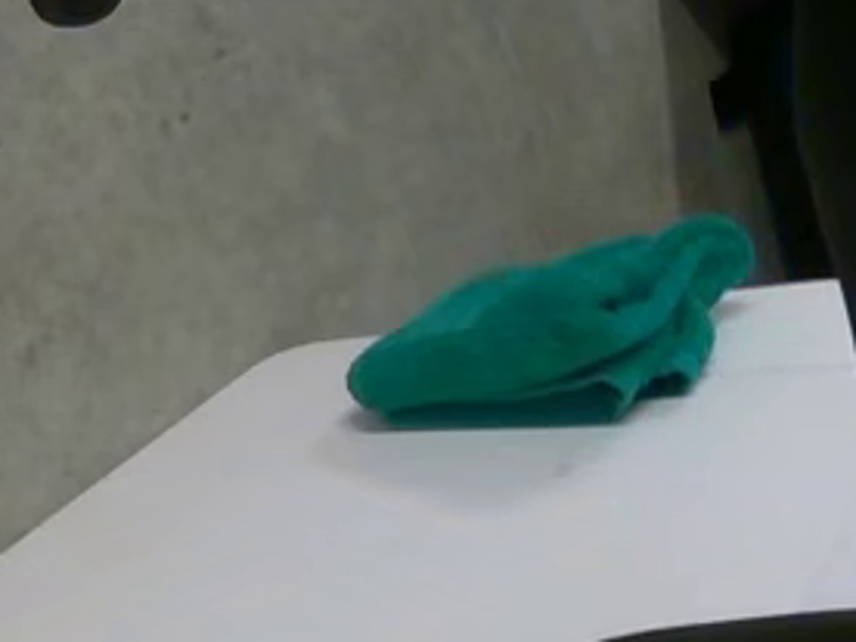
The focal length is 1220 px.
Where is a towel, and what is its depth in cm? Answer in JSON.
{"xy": [606, 327], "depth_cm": 62.8}
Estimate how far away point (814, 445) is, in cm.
57.6
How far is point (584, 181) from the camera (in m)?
1.489
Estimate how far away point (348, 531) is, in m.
0.661
